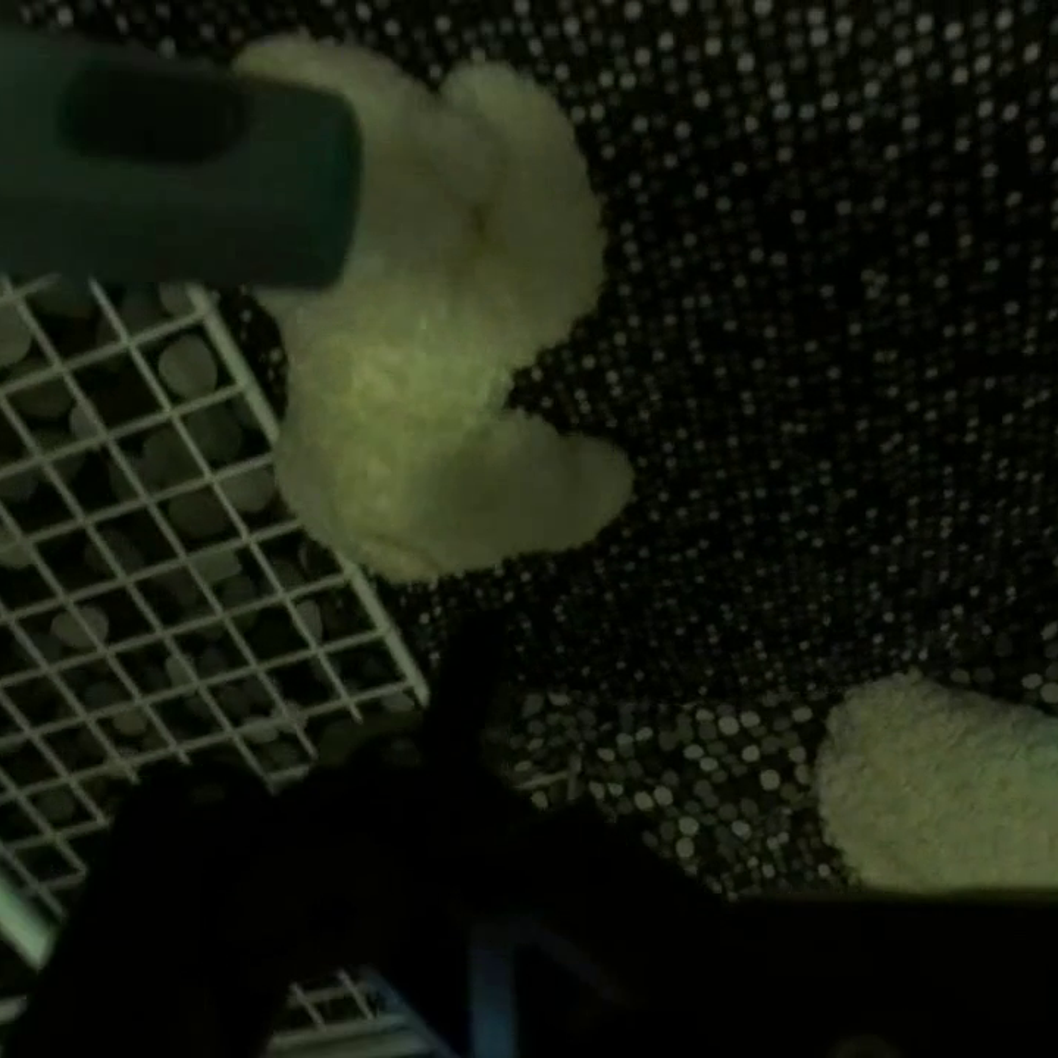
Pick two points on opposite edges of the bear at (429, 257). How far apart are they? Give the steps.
Actual size ≈ 15.4 cm
Edge pixels: (408, 75), (466, 572)
Apparent size = √((466 - 408)² + (572 - 75)²) = 500 px
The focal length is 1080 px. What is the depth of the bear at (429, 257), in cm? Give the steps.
Depth = focal length · actual size / apparent size = 1080 · 15.4 / 500 = 33.3 cm
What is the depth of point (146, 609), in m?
0.416
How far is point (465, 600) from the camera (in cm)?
41.0
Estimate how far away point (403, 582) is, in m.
0.406
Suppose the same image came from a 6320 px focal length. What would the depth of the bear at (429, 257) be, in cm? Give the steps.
Depth = focal length · actual size / apparent size = 6320 · 15.4 / 500 = 194.7 cm
